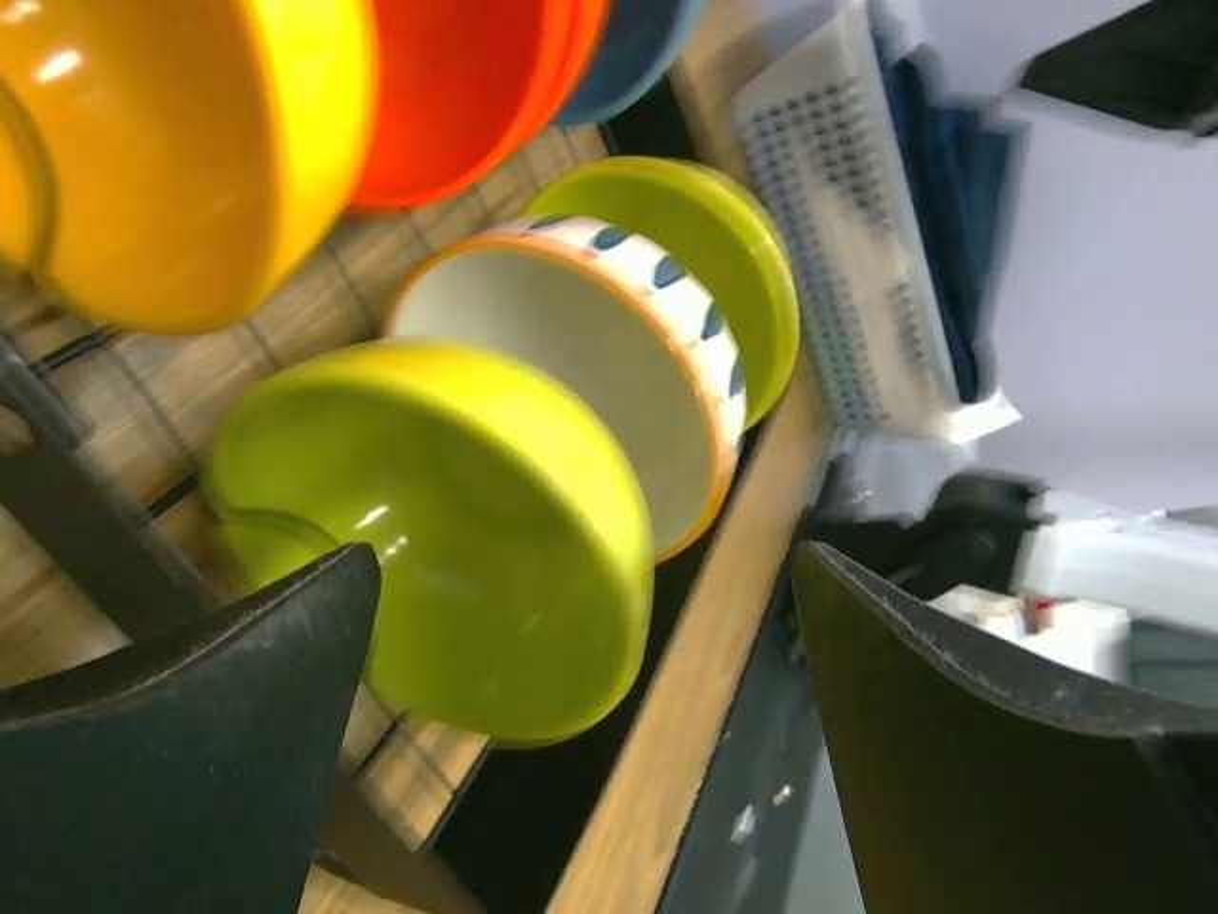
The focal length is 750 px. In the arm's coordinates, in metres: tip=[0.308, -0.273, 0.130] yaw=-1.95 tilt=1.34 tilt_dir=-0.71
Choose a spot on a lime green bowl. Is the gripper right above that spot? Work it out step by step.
Lime green bowl: at (491, 494)
Spot straight below the gripper: (582, 560)
Error right in the picture ≈ 0.003 m
Error up in the picture ≈ 0.019 m
Picture right, in the arm's axes = (cos(yaw), sin(yaw)) = (cos(-1.95), sin(-1.95)) = (-0.370, -0.929)
Picture up, in the arm's axes = (-sin(yaw), cos(yaw)) = (0.929, -0.370)
Move = error right × picture right + error up × picture up = 0.003 × (-0.370, -0.929) + 0.019 × (0.929, -0.370) = (0.017, -0.010) m
New position = tip + move = (0.308, -0.273) + (0.017, -0.010) = (0.325, -0.283) m
Length of the move = √(0.017² + (-0.010)²) = 0.01972 m
Lined up (within 0.02 m)? 0.01972 < 0.02, so yes
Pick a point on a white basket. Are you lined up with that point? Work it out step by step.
White basket: at (813, 122)
Spot straight below the gripper: (582, 560)
Error right in the picture ≈ 0.282 m
Error up in the picture ≈ 0.330 m
Picture right, in the arm's axes = (cos(yaw), sin(yaw)) = (cos(-1.95), sin(-1.95)) = (-0.370, -0.929)
Picture up, in the arm's axes = (-sin(yaw), cos(yaw)) = (0.929, -0.370)
Move = error right × picture right + error up × picture up = 0.282 × (-0.370, -0.929) + 0.330 × (0.929, -0.370) = (0.202, -0.384) m
New position = tip + move = (0.308, -0.273) + (0.202, -0.384) = (0.510, -0.657) m
Length of the move = √(0.202² + (-0.384)²) = 0.434 m
Lined up (within 0.02 m)? 0.434 ≥ 0.02, so no
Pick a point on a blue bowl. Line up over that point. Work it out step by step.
Blue bowl: at (644, 37)
Spot straight below the gripper: (582, 560)
Error right in the picture ≈ 0.055 m
Error up in the picture ≈ 0.192 m
Picture right, in the arm's axes = (cos(yaw), sin(yaw)) = (cos(-1.95), sin(-1.95)) = (-0.370, -0.929)
Picture up, in the arm's axes = (-sin(yaw), cos(yaw)) = (0.929, -0.370)
Move = error right × picture right + error up × picture up = 0.055 × (-0.370, -0.929) + 0.192 × (0.929, -0.370) = (0.158, -0.122) m
New position = tip + move = (0.308, -0.273) + (0.158, -0.122) = (0.466, -0.395) m
Length of the move = √(0.158² + (-0.122)²) = 0.200 m
Lined up before moving (within 0.02 m)? 0.200 ≥ 0.02, so no
